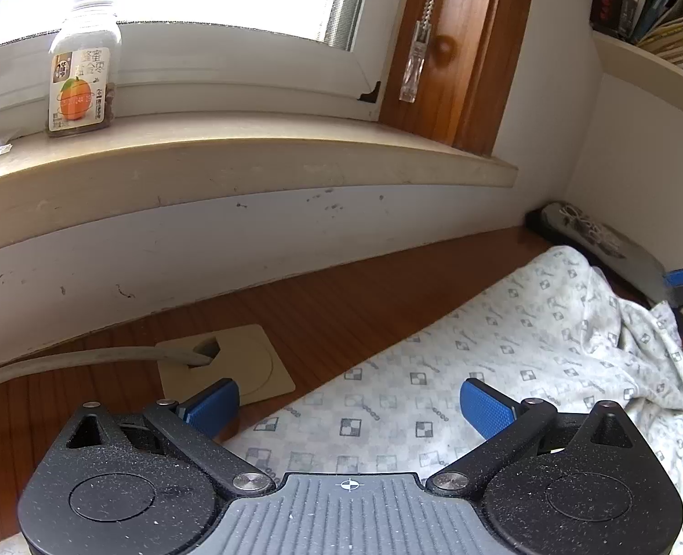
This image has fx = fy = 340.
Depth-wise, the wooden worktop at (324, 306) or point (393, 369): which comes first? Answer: point (393, 369)
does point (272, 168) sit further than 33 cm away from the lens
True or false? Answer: false
